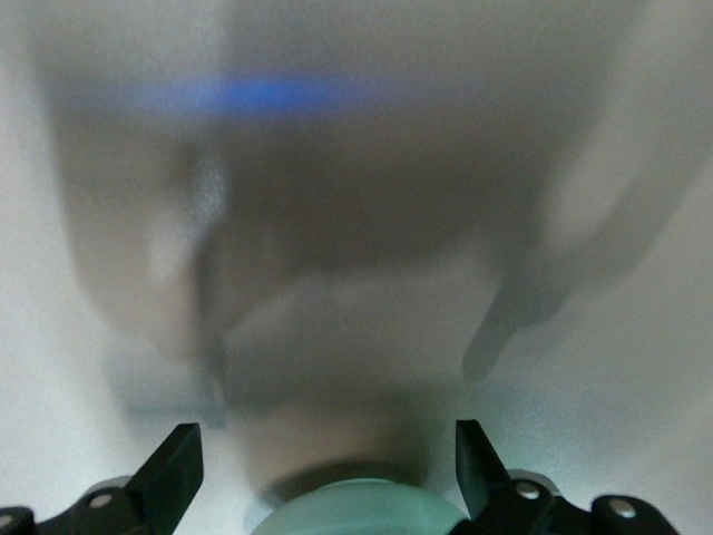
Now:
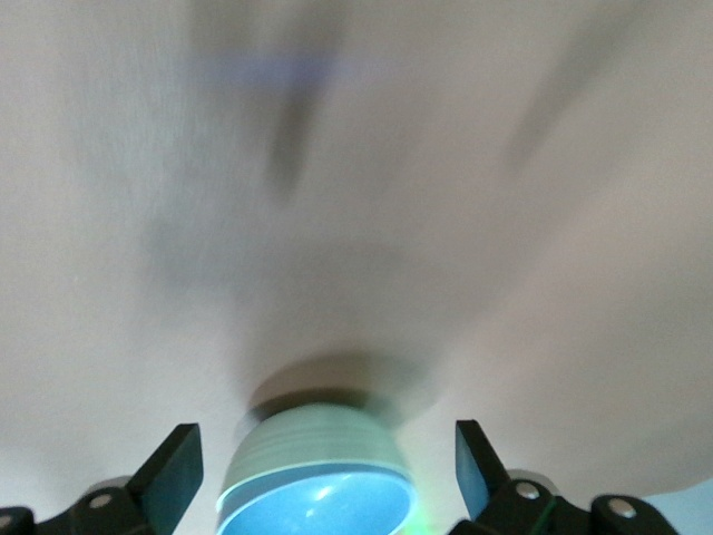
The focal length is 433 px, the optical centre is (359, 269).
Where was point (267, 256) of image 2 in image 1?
[172, 222]
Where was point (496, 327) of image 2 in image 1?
[641, 314]
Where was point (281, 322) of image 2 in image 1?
[248, 349]
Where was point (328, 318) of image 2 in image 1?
[326, 332]
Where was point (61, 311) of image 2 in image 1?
out of view
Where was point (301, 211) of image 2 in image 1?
[195, 105]
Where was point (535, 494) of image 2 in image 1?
on the gripper
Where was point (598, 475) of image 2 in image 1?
out of view
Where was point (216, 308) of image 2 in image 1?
[130, 335]
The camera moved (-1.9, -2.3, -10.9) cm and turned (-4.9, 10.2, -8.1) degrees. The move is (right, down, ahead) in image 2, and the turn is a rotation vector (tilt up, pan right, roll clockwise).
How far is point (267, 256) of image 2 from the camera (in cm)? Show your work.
Same point in image 1: (172, 222)
Lens distortion: small
With the camera's turn undone = (172, 222) rotated by (4.9, -10.2, 8.1) degrees = (81, 142)
Parallax in x = 81 - 267 = -186 px
Pixels from centre = 81 - 359 = -278 px
Depth = (focal length * move right - pixels from centre * move ahead) / parallax = (433 * (-1.9) - (-278) * (-10.9)) / (-186) = (-822.7 - 3030.2) / (-186) = -3852.9 / (-186) = 20.7 cm
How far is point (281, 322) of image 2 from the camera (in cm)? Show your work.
Same point in image 1: (248, 349)
Lens distortion: small
With the camera's turn undone = (248, 349) rotated by (4.9, -10.2, 8.1) degrees = (155, 292)
Parallax in x = 155 - 281 = -126 px
Pixels from centre = 155 - 359 = -204 px
Depth = (focal length * move right - pixels from centre * move ahead) / parallax = (433 * (-1.9) - (-204) * (-10.9)) / (-126) = (-822.7 - 2223.6) / (-126) = -3046.3 / (-126) = 24.2 cm
